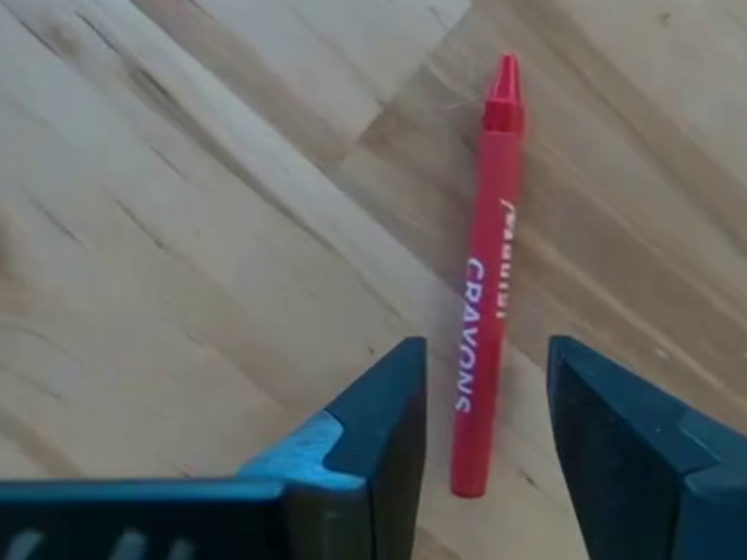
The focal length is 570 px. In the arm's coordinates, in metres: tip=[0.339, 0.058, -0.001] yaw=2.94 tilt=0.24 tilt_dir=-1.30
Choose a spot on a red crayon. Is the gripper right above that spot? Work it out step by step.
Red crayon: pixel (479, 304)
Going straight down, the gripper lands at: (494, 354)
Error right in the picture: about -0.003 m
Error up in the picture: about 0.010 m
Picture right, in the arm's axes = (cos(yaw), sin(yaw)) = (cos(2.94), sin(2.94)) = (-0.980, 0.200)
Picture up, in the arm's axes = (-sin(yaw), cos(yaw)) = (-0.200, -0.980)
Move = error right * picture right + error up * picture up = -0.003 * (-0.980, 0.200) + 0.010 * (-0.200, -0.980) = (0.001, -0.010) m
Goal = tip + move = (0.339, 0.058) + (0.001, -0.010) = (0.340, 0.048) m
Length of the move = sqrt(0.001^2 + (-0.010)^2) = 0.010 m
Lined up (within 0.02 m)? 0.010 < 0.02, so yes
